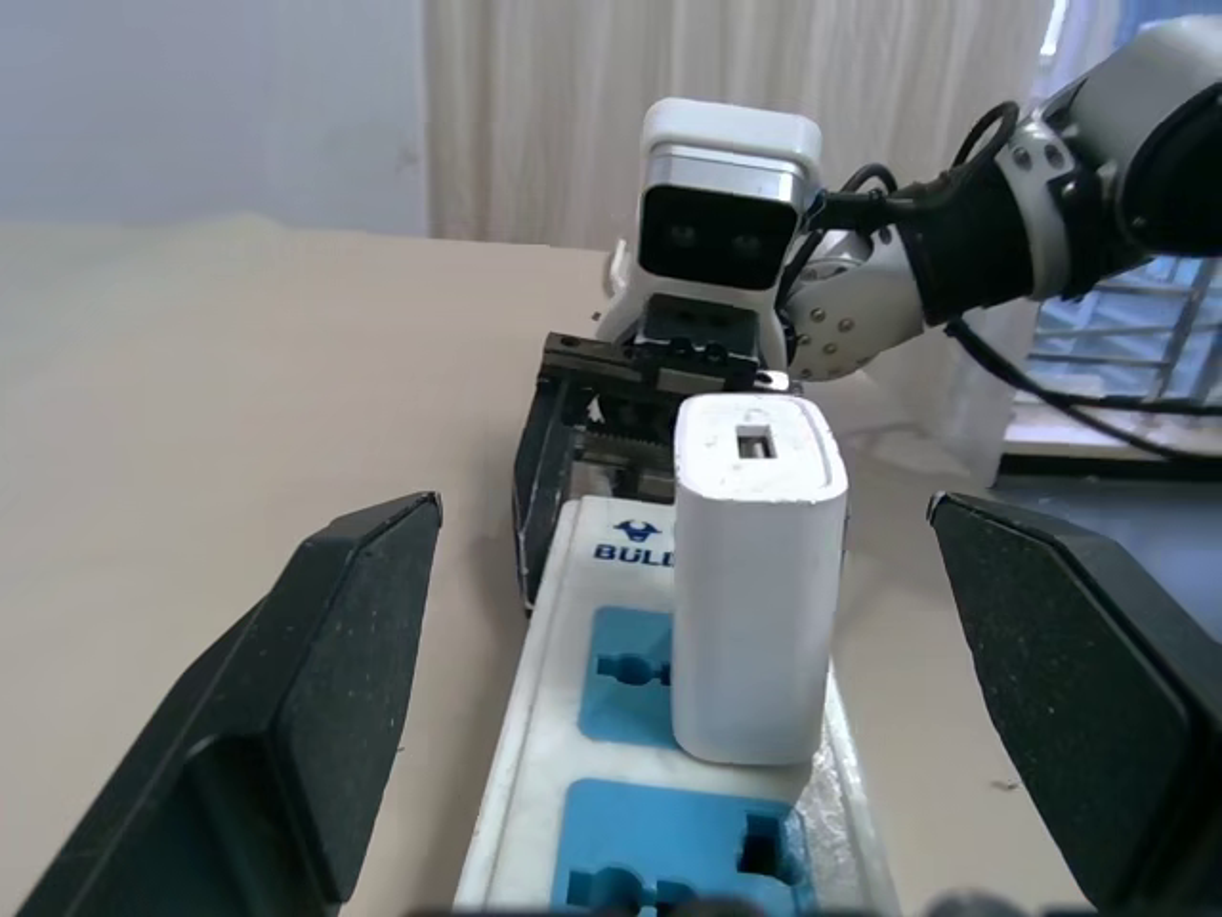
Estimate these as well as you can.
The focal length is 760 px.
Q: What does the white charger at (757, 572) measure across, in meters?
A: Close to 0.025 meters.
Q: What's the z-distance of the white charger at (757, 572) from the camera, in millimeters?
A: Roughly 111 millimeters from the viewpoint.
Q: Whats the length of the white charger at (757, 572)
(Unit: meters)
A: Around 0.063 meters, longest side.
